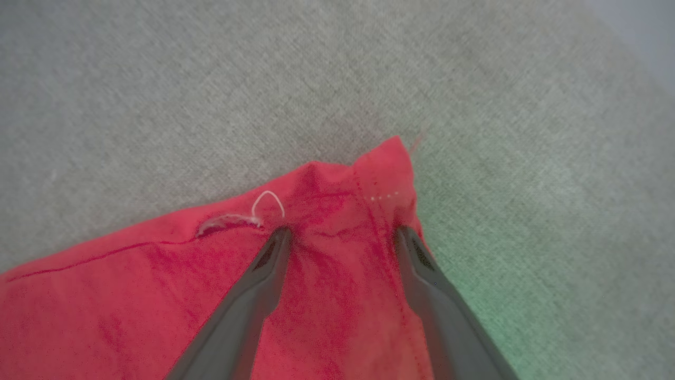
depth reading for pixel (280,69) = 10.6 cm
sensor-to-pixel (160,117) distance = 10.7 cm
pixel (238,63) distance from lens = 10.5 cm
